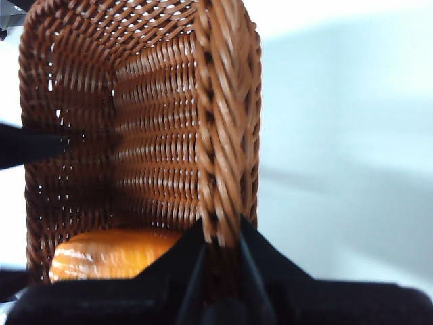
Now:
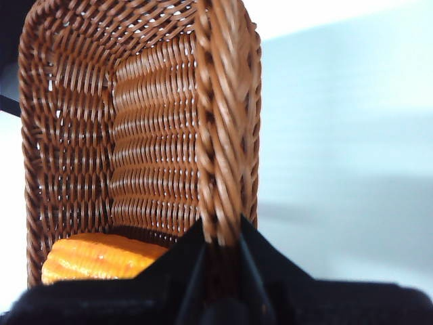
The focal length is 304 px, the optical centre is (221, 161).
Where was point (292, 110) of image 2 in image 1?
[406, 46]
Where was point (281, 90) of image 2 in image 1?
[393, 21]
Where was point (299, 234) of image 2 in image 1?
[399, 194]
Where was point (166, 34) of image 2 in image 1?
moved
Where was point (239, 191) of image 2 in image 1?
moved
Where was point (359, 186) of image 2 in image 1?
out of view
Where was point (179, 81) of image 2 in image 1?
moved
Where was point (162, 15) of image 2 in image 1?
moved
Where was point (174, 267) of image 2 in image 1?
on the gripper
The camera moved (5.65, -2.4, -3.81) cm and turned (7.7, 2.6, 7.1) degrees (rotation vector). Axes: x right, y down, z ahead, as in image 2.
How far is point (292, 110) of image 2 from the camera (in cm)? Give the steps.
In image 1: (406, 46)
Lens distortion: small
With the camera's turn undone = (406, 46) rotated by (-7.7, -2.6, -7.1) degrees = (368, 73)
Disparity in x = 368 - 292 = 76 px
Pixels from centre = 368 - 221 = 147 px
Depth = (focal length * move right - pixels from centre * move ahead) / disparity = (304 * 5.65 - 147 * (-3.81)) / 76 = (1717.6 - (-560.07)) / 76 = 2277.67 / 76 = 30.0 cm
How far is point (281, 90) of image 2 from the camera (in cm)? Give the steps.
In image 1: (393, 21)
Lens distortion: small
With the camera's turn undone = (393, 21) rotated by (-7.7, -2.6, -7.1) degrees = (352, 53)
Disparity in x = 352 - 281 = 71 px
Pixels from centre = 352 - 221 = 131 px
Depth = (focal length * move right - pixels from centre * move ahead) / disparity = (304 * 5.65 - 131 * (-3.81)) / 71 = (1717.6 - (-499.11)) / 71 = 2216.71 / 71 = 31.2 cm
